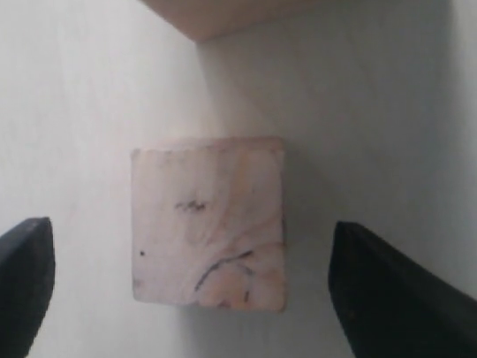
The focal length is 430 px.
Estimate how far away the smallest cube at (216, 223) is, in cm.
11.0
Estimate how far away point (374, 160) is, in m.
0.137
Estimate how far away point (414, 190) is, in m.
0.136
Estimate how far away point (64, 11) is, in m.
0.155
